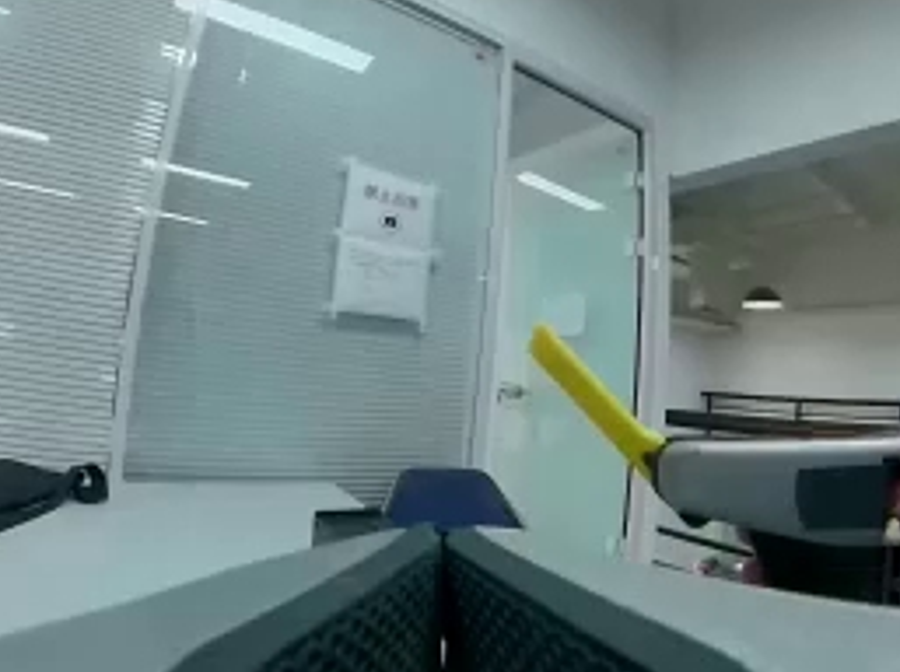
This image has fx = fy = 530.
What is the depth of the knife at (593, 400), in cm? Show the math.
Real span: about 6.4 cm
Edge pixels: (534, 341), (653, 460)
Span in pixels = sqrt((653 - 534)^2 + (460 - 341)^2) = 168 px
Distance from the camera = focal length * real span / span in pixels = 530 * 6.4 / 168 = 20.2 cm
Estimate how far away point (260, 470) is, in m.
1.324
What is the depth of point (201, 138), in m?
1.325
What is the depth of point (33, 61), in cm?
109.4
